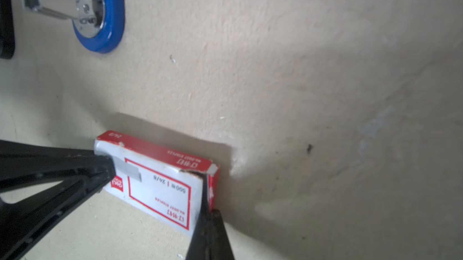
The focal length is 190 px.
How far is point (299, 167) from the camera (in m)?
0.082
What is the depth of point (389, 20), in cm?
6.2
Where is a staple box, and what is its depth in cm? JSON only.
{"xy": [158, 183], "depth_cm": 9.7}
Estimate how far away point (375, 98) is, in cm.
6.7
